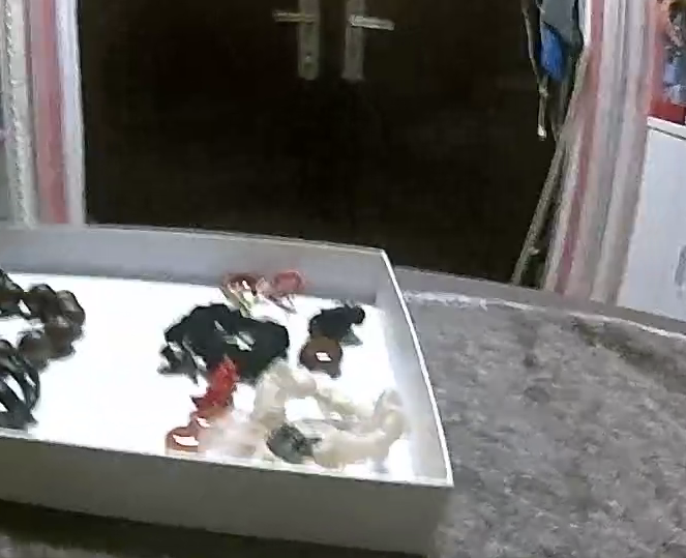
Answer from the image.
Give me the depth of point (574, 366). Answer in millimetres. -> About 393 millimetres from the camera.
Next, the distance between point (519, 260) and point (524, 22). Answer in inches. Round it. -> It's about 28 inches.
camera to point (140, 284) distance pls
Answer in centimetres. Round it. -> 41 centimetres or so.
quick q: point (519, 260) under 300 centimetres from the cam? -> yes
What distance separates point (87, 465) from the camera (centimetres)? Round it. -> 20 centimetres, roughly.
